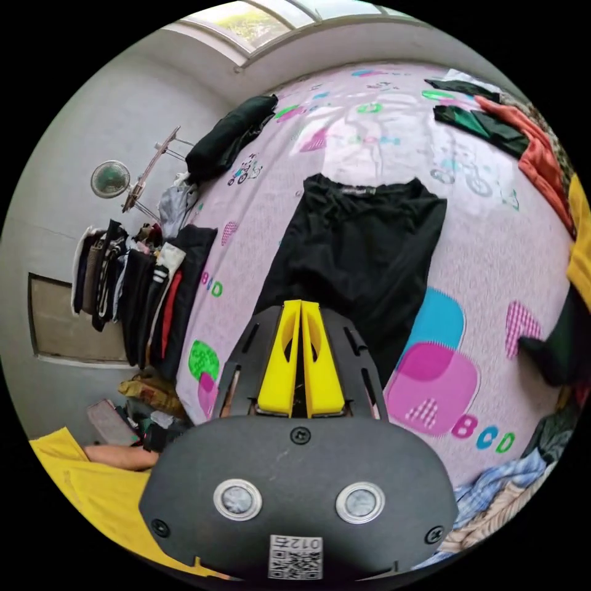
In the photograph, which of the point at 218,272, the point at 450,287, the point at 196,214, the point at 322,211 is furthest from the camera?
the point at 196,214

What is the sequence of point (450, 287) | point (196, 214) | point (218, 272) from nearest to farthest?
point (450, 287), point (218, 272), point (196, 214)

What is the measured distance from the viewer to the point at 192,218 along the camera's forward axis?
671 mm

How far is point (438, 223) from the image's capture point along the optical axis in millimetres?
178

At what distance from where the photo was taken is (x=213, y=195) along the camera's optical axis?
60.6cm

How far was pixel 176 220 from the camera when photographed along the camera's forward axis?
726mm

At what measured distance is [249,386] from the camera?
2.46 inches

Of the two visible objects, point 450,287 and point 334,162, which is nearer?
point 450,287

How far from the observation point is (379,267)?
0.22 m

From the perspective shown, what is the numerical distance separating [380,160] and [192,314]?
2.078ft

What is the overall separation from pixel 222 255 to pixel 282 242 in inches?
8.50

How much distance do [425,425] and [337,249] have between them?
29.9cm

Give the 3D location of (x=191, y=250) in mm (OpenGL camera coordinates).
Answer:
(-352, 166, -499)

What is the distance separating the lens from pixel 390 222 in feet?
0.74

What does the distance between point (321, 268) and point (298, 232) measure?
4.44 inches

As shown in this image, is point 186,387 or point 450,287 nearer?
point 450,287

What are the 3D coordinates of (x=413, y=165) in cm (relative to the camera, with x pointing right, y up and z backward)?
(22.2, 25.7, -22.3)

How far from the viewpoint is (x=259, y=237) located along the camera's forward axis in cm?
38.1

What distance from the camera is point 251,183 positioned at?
461 millimetres

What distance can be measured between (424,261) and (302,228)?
0.711 feet

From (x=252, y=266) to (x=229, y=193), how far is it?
374 mm

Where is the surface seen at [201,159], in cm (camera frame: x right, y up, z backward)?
(-42.3, 62.6, -54.4)
